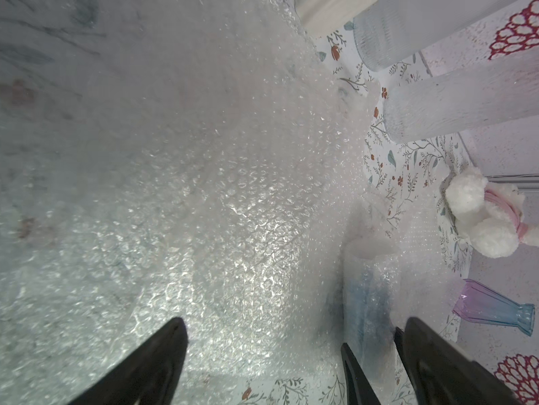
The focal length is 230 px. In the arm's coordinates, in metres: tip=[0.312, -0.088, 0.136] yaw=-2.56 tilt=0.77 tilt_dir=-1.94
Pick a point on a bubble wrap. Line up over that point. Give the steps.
Bubble wrap: at (178, 182)
Going straight down, the gripper lands at: (207, 258)
Offset right in the picture ≈ -0.021 m
Offset up in the picture ≈ 0.061 m
Picture right, in the arm's axes = (cos(yaw), sin(yaw)) = (cos(-2.56), sin(-2.56)) = (-0.836, -0.549)
Picture up, in the arm's axes = (-sin(yaw), cos(yaw)) = (0.549, -0.836)
Move = offset right × picture right + offset up × picture up = -0.021 × (-0.836, -0.549) + 0.061 × (0.549, -0.836) = (0.051, -0.039) m
Target = tip + move = (0.312, -0.088) + (0.051, -0.039) = (0.363, -0.127) m
Length of the move = √(0.051² + (-0.039)²) = 0.064 m
Already lined up (within 0.02 m)? 0.064 ≥ 0.02, so no
